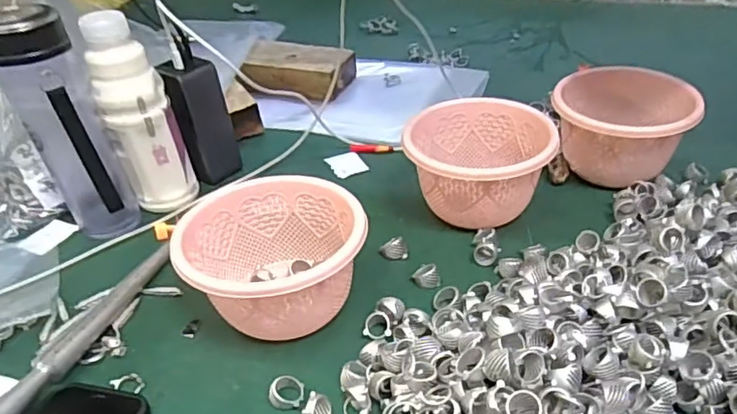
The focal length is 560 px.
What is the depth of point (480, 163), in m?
0.538
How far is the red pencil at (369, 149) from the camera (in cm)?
69.5
